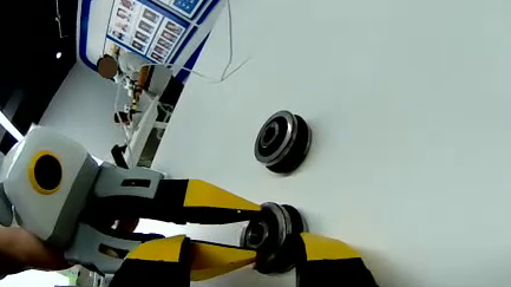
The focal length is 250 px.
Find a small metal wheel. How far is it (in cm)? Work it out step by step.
Location: (283, 139)
Opposite edges: (267, 166), (300, 117)
Apparent size = sqrt((300 - 267)**2 + (166 - 117)**2) = 59 px
True size ~ 3.9 cm
Distance from the camera = focal length * true size / apparent size = 250 * 3.9 / 59 = 16.5 cm
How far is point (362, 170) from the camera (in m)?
0.118
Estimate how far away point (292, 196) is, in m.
0.155
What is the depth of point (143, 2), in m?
2.587
